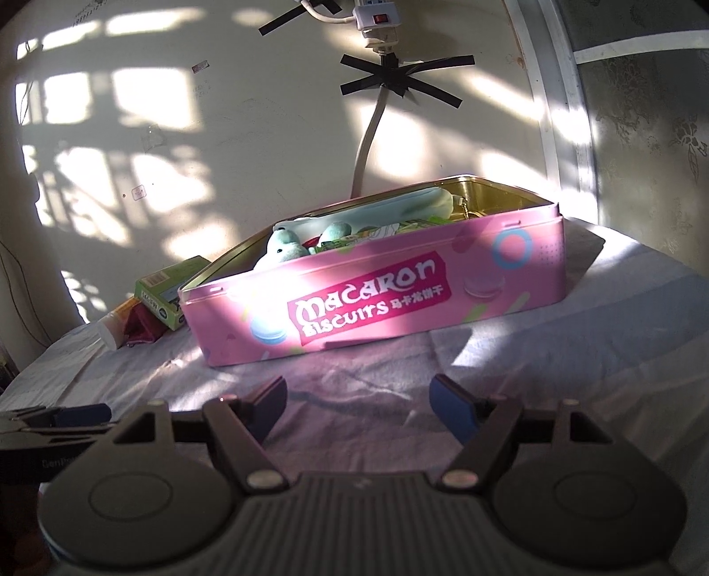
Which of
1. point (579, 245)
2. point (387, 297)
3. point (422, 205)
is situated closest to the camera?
point (387, 297)

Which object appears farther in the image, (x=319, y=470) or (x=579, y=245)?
(x=579, y=245)

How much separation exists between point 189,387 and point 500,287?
0.247 m

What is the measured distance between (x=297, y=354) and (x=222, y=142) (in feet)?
1.407

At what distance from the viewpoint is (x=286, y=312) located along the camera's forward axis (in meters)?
0.223

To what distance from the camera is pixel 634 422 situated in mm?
107

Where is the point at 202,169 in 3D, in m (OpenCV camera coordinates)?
(-0.276, -0.234, 0.485)

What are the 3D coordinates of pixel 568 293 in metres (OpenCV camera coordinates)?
(0.154, -0.009, 0.213)

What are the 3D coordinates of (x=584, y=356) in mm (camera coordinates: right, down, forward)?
(126, 29, 156)

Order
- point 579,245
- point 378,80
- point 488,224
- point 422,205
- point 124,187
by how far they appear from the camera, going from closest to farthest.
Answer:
point 488,224 → point 579,245 → point 422,205 → point 378,80 → point 124,187

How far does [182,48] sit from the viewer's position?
1.243 ft

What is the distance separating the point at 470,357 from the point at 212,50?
0.598 metres

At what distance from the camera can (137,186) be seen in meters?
0.484

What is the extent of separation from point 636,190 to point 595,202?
108 millimetres

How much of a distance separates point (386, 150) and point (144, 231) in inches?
18.58

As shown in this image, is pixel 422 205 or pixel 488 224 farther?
pixel 422 205

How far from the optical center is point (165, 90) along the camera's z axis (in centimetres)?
41.1

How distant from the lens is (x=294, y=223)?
372mm

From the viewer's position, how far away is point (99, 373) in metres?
0.312

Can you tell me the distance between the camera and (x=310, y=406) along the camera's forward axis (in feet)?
0.619

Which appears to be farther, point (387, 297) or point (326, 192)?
point (326, 192)

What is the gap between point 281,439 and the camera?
0.170 metres

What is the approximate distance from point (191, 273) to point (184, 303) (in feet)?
0.629
